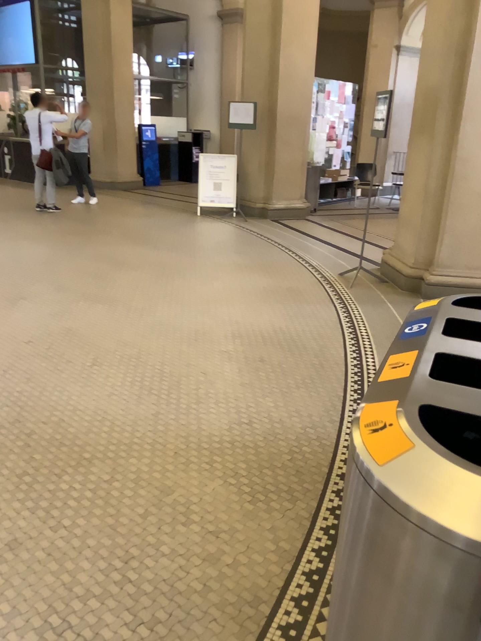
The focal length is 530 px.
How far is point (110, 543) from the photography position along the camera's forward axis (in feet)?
6.50

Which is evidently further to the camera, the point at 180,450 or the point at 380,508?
the point at 180,450

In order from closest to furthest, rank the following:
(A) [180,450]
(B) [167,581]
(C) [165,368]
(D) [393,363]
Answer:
1. (D) [393,363]
2. (B) [167,581]
3. (A) [180,450]
4. (C) [165,368]

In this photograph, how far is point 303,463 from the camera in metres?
2.49

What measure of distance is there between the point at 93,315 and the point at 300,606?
3026 millimetres

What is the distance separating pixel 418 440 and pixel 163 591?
1.29m

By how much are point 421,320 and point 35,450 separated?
75.3 inches

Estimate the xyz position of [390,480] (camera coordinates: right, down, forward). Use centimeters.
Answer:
(23, 25, 82)

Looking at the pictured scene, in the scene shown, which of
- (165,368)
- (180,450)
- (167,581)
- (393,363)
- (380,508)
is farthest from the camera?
(165,368)

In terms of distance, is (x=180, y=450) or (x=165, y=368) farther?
(x=165, y=368)

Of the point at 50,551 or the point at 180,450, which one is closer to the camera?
the point at 50,551

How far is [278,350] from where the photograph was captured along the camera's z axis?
3721 millimetres

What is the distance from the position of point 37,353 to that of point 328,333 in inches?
82.5

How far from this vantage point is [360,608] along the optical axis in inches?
35.8

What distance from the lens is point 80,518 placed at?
2.10 m

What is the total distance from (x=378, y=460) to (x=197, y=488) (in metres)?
1.59

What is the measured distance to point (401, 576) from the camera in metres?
0.81

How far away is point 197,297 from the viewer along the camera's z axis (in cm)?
473

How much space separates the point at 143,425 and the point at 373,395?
1.90m

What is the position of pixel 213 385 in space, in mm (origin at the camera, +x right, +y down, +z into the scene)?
(-173, 405, 3205)

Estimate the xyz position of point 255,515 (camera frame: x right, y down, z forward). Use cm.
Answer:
(6, 80, 216)

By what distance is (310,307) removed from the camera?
15.0 ft

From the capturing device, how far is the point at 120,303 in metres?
4.55
